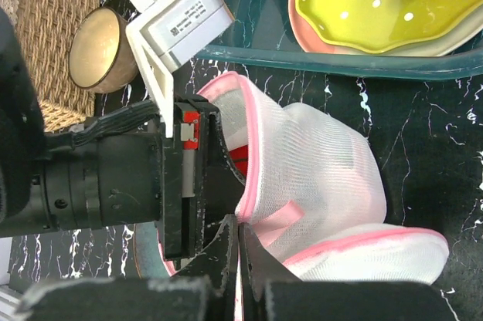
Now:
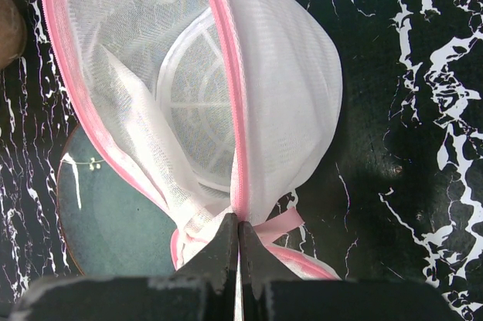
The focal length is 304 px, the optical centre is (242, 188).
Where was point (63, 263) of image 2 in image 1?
[120, 270]
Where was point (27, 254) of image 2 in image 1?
[85, 252]
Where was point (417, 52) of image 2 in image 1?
out of view
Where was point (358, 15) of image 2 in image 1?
[449, 140]
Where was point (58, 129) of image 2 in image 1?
hidden
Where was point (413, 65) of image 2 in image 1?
out of view
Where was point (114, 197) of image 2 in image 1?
hidden
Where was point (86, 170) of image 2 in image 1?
hidden
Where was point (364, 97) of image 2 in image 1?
[441, 207]
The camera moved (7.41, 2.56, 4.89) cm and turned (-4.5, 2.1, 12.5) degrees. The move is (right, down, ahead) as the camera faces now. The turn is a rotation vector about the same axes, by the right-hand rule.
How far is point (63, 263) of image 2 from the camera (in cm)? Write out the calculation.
Same point in image 1: (120, 270)
Lens distortion: small
Corrected for the turn = (120, 270) rotated by (4.5, -2.1, -12.5) degrees = (128, 271)
Shift in x = 128 - 63 = 65 px
Pixels from centre = 128 - 242 = -114 px
Depth = (focal length × move right - pixels from centre × move ahead) / shift = (304 × 7.41 - (-114) × 4.89) / 65 = (2252.64 - (-557.46)) / 65 = 2810.1 / 65 = 43.2 cm
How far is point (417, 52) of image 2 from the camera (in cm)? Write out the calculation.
Same point in image 1: out of view, so can't triangulate
Estimated depth ≈ 20.4 cm
